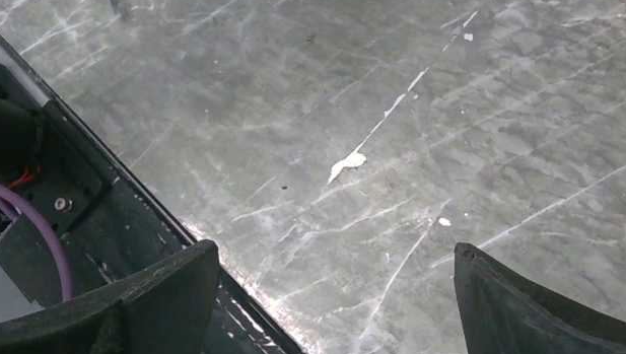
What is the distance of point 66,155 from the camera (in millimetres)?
396

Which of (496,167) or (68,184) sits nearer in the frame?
(496,167)

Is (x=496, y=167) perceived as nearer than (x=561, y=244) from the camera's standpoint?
No

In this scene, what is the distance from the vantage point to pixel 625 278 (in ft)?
0.848

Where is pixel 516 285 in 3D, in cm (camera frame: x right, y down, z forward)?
(4.8, 2.5, 9.8)

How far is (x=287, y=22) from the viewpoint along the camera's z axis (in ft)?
1.241

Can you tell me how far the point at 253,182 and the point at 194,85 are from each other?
10.6 centimetres

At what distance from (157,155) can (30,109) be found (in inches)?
5.24

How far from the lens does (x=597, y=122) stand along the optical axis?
28.6 cm

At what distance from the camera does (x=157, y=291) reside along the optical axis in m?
0.105

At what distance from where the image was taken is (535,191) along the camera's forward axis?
0.943 feet

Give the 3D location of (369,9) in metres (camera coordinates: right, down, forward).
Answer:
(0.047, -0.135, 0.359)

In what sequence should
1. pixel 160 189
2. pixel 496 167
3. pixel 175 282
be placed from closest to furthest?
pixel 175 282 < pixel 496 167 < pixel 160 189

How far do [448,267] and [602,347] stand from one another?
24.2 cm

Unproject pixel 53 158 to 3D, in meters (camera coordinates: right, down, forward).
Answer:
(-0.223, -0.015, 0.400)

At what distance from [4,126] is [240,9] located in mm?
212

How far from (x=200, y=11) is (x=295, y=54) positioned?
0.105 meters

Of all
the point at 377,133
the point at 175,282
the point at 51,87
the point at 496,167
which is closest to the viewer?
the point at 175,282

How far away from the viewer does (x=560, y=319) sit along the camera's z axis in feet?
0.253

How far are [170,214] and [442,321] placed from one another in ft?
0.743

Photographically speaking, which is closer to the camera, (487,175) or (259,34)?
(487,175)

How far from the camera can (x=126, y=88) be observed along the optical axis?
1.347 feet

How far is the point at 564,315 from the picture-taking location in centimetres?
7.9
